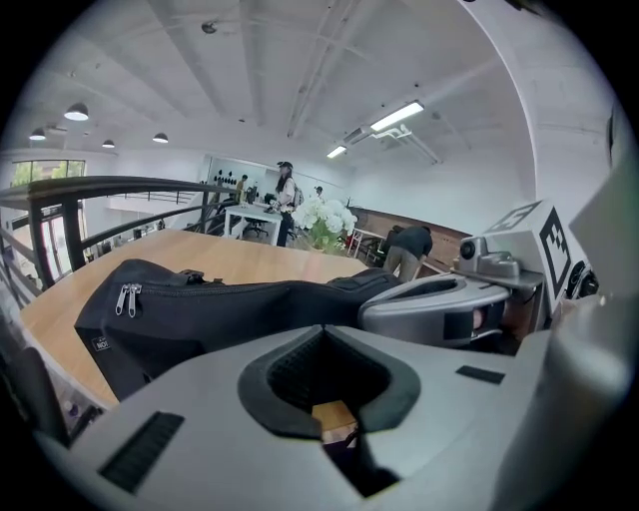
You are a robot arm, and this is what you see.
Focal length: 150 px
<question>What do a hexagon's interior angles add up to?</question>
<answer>The interior angles of a hexagon add up to 720 degrees.</answer>
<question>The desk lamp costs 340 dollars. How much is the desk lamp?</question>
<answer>340 dollars</answer>
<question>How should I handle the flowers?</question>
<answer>Hold them gently from below and avoid squeezing the petals.</answer>
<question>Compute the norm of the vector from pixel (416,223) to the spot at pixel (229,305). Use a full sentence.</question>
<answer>The estimated distance from the spot at pixel (229,305) to pixel (416,223) is 3.73 metres.</answer>
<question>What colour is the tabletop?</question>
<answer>Light brown</answer>
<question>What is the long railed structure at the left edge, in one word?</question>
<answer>Railing</answer>
